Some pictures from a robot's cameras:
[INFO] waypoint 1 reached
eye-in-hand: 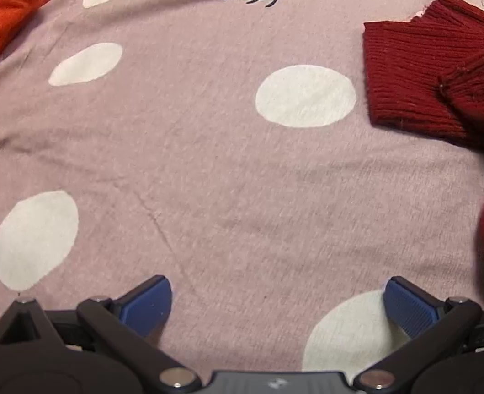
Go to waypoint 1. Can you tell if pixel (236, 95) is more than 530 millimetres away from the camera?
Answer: no
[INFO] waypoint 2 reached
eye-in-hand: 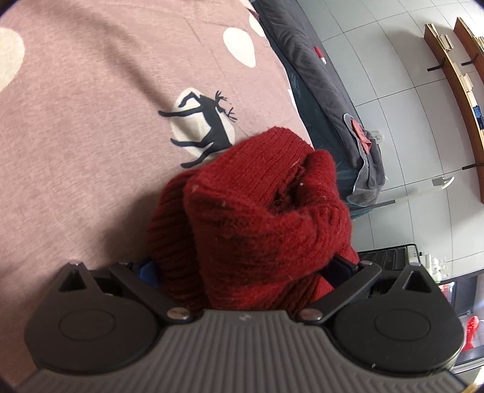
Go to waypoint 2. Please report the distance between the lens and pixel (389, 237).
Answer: 1207 millimetres
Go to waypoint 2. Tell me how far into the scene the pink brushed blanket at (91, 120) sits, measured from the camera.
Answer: 104 millimetres
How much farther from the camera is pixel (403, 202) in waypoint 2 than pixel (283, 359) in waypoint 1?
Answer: 1001 millimetres
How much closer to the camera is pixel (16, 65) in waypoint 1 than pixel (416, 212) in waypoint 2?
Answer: 820 millimetres
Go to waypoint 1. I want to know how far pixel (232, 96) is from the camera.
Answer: 219 millimetres
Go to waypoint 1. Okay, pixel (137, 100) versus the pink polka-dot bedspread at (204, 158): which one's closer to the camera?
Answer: the pink polka-dot bedspread at (204, 158)
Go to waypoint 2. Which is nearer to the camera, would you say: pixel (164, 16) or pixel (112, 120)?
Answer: pixel (112, 120)
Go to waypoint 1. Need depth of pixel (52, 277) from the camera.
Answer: 160 millimetres
